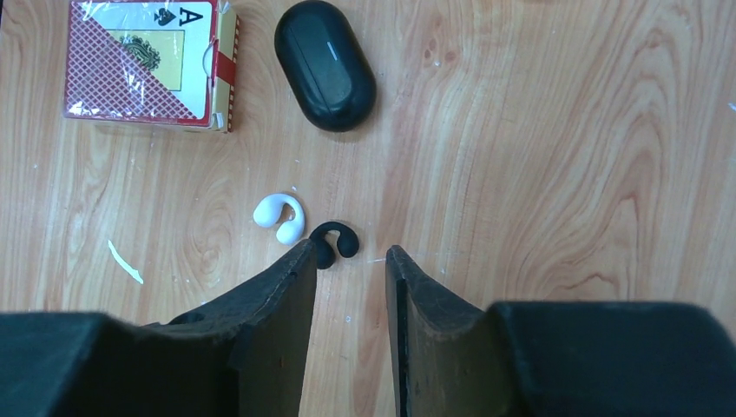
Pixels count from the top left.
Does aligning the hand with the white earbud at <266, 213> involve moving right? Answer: no
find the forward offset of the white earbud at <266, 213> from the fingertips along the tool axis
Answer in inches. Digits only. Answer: 1.5
